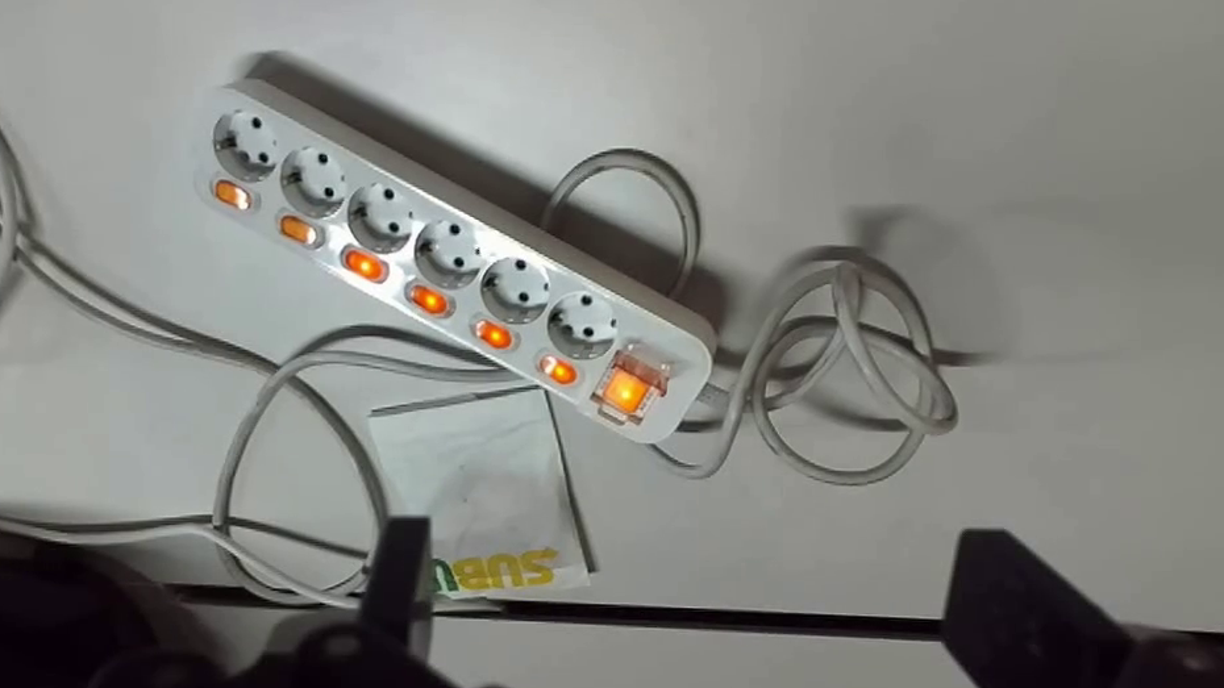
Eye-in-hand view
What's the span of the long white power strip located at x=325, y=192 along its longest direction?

Approximately 314 millimeters.

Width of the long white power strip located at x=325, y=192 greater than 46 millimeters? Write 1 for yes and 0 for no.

1

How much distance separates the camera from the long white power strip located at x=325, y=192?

Approximately 552 millimeters.

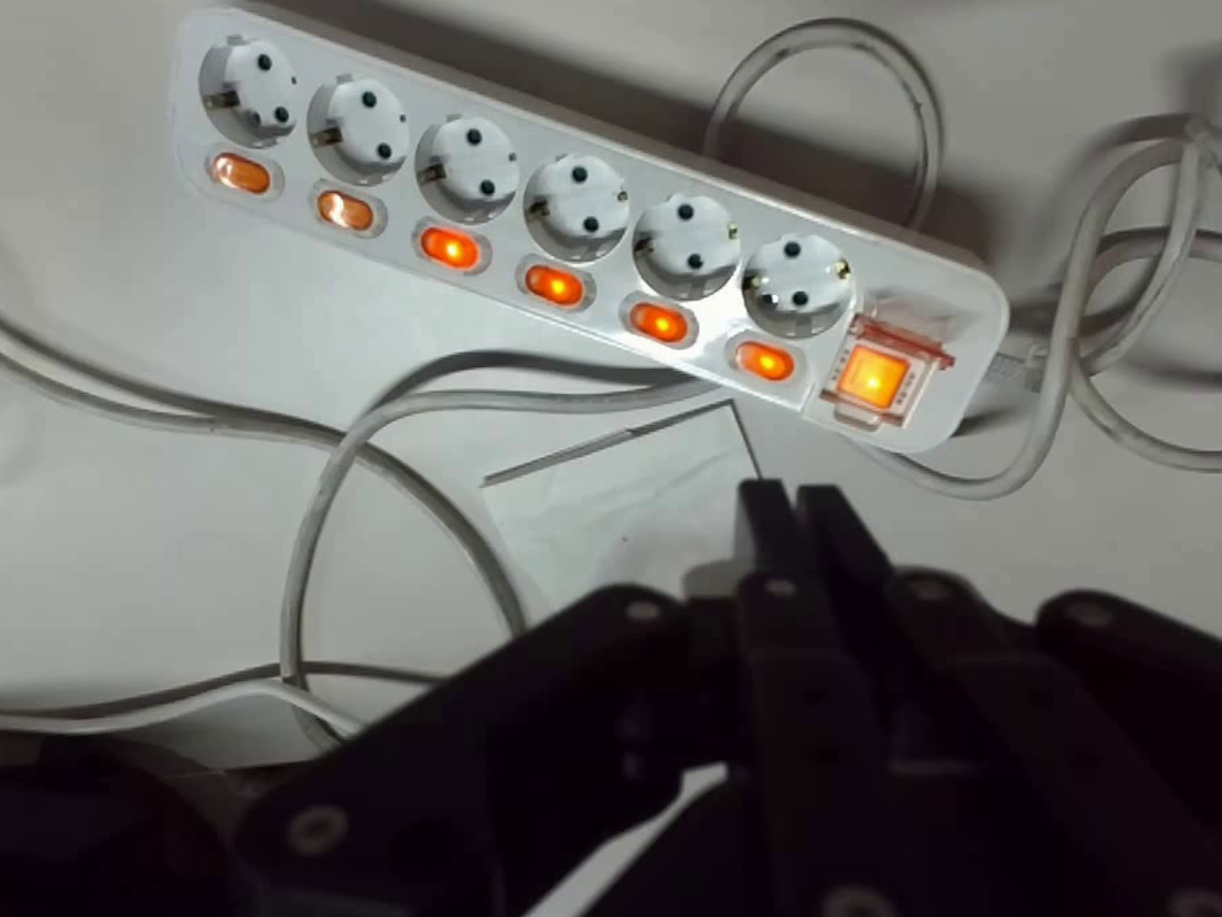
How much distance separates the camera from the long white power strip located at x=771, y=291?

Approximately 374 millimeters.

